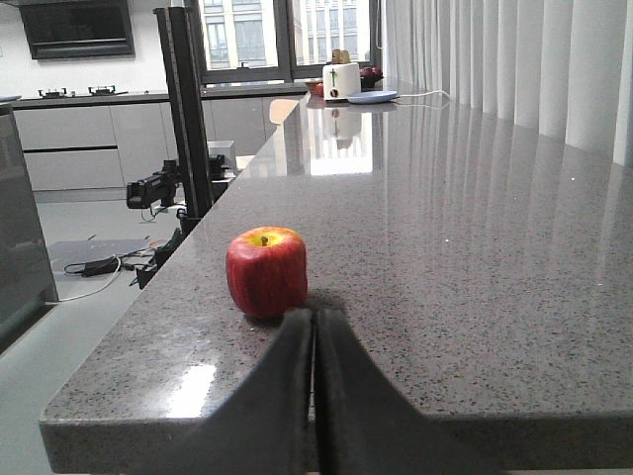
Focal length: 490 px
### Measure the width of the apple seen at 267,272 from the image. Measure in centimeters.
I'd estimate 6.2 cm.

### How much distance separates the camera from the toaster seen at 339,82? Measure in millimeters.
That's 2240 mm.

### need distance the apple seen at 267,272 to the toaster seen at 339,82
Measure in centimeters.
About 199.5 cm, straight-line.

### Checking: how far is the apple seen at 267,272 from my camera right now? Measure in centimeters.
37.0 cm or so.

